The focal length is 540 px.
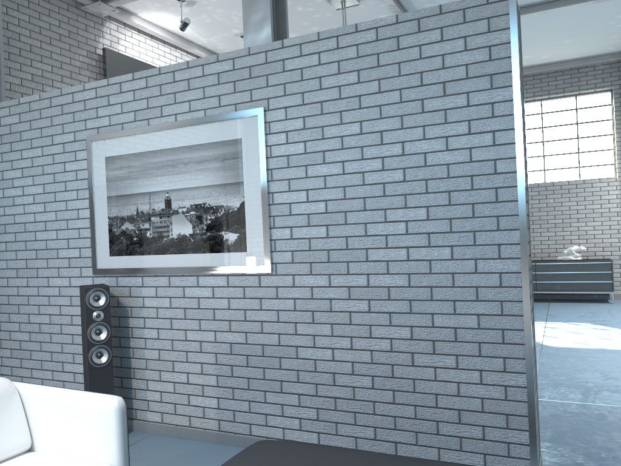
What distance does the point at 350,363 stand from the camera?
3.09 meters

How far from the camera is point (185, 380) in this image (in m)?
3.59

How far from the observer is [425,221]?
2.89 metres

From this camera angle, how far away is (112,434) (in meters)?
2.31

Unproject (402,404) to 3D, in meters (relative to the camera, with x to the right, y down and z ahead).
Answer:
(0.51, 0.94, 2.96)

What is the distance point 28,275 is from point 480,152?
3501 millimetres

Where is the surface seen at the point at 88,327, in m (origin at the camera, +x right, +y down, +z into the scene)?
(-1.45, 0.61, 3.51)

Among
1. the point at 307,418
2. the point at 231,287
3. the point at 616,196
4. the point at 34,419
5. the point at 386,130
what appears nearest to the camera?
the point at 34,419

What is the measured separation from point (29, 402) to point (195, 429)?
4.10 ft

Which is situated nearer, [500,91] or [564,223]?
[500,91]

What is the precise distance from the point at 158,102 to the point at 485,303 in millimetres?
2462

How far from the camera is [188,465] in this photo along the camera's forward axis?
10.4 feet

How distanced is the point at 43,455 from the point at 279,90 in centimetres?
228

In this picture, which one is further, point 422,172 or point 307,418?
point 307,418

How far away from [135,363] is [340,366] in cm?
156

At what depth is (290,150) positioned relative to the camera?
322 centimetres

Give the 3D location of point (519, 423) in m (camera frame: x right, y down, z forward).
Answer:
(1.05, 0.96, 2.70)

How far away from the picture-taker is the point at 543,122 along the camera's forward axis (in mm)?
9491

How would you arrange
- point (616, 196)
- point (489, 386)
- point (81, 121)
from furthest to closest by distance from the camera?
point (616, 196) → point (81, 121) → point (489, 386)

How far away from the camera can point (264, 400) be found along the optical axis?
3337 millimetres

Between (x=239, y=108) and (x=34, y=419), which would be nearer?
(x=34, y=419)

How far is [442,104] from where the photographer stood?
112 inches

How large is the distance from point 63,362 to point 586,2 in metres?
6.68
